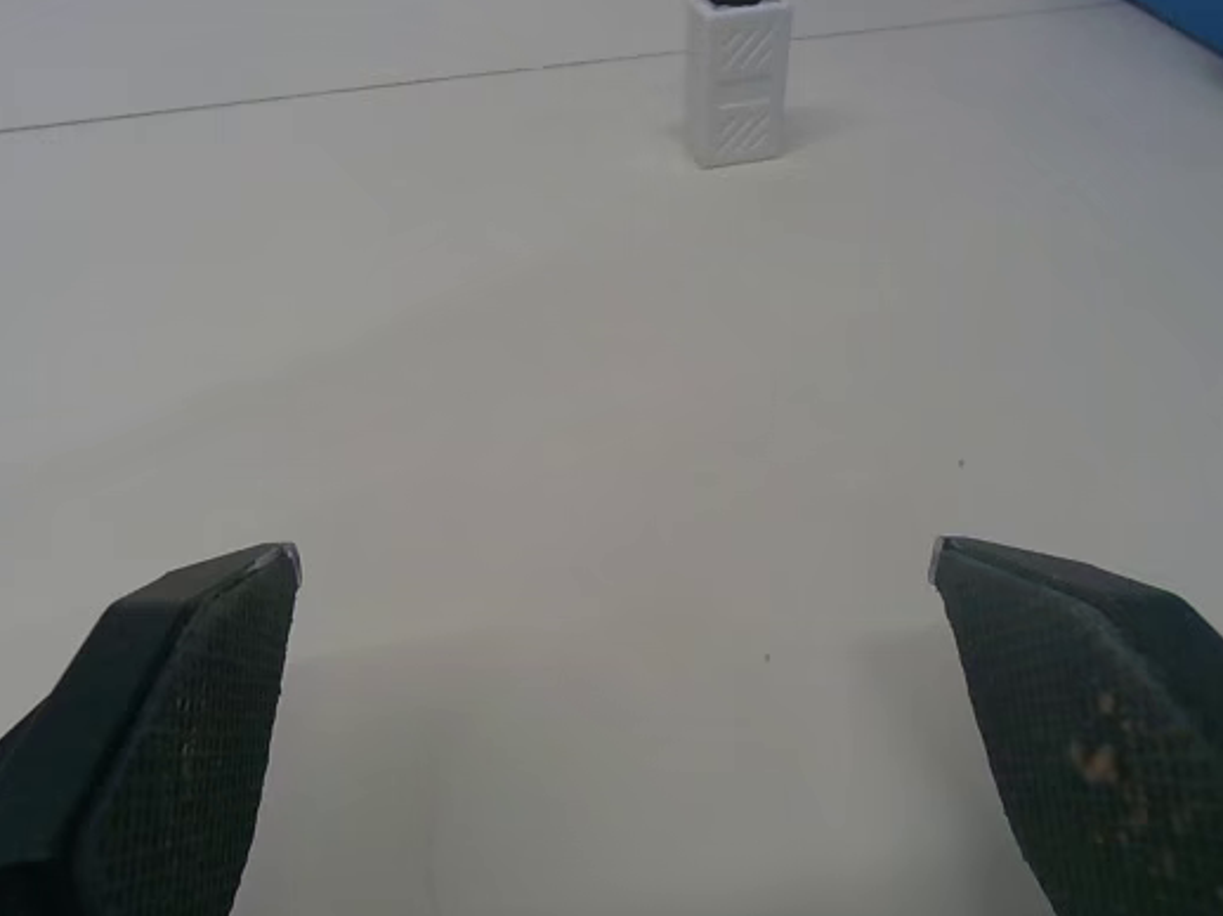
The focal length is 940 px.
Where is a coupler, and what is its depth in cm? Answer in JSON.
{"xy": [737, 76], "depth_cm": 21.0}
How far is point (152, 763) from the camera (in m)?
0.07
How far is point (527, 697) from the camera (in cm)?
12.0
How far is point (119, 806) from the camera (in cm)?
6.1
